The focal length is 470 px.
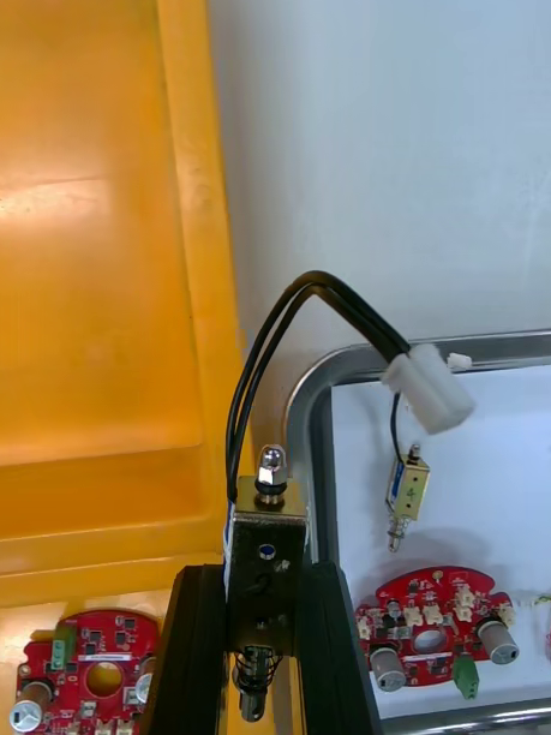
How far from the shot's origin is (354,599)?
268 millimetres

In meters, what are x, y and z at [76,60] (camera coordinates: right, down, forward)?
(-0.090, -0.138, 0.204)

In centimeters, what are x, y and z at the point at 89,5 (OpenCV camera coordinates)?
(-8.3, -16.1, 20.1)

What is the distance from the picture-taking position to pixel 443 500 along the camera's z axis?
262 mm

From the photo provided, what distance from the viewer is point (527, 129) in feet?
0.759

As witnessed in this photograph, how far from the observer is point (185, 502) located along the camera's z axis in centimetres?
19.3

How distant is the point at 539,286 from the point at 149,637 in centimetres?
28.1

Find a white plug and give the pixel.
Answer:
[426,389]

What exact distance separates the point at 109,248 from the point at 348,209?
4.61 inches

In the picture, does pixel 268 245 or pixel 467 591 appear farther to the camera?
pixel 467 591

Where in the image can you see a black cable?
(286, 327)

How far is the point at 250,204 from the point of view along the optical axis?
226 millimetres

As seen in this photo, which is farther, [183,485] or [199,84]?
[183,485]

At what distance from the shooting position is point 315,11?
0.695 feet

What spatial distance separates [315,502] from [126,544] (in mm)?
100

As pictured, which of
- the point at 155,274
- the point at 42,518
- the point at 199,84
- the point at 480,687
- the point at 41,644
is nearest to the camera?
the point at 199,84

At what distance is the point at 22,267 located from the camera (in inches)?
8.61

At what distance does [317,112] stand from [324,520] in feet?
0.671

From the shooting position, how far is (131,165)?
0.705 feet
